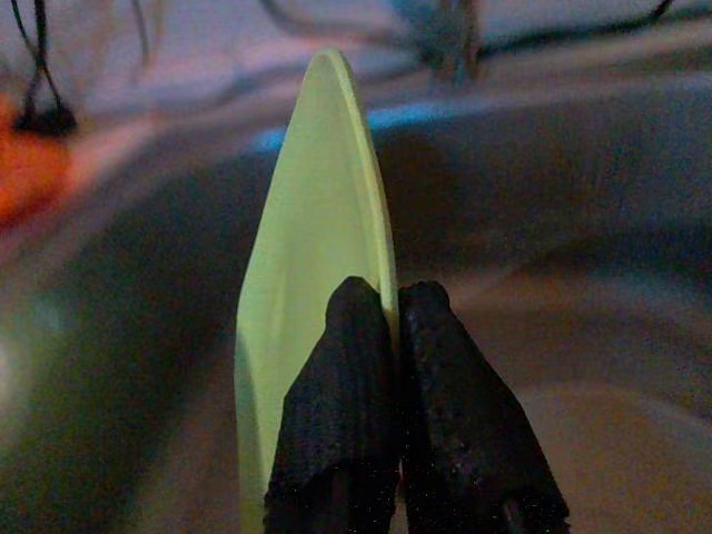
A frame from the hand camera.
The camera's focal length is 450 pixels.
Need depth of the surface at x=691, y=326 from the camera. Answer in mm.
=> Roughly 322 mm.
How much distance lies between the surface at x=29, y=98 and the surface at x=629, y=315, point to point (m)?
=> Around 0.566 m, point to point.
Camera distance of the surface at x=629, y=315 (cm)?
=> 34.6 cm.
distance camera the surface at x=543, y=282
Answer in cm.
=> It's roughly 37.3 cm from the lens.
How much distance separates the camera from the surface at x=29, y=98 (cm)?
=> That's 41.8 cm.
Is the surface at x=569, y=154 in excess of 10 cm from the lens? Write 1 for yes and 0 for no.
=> 1
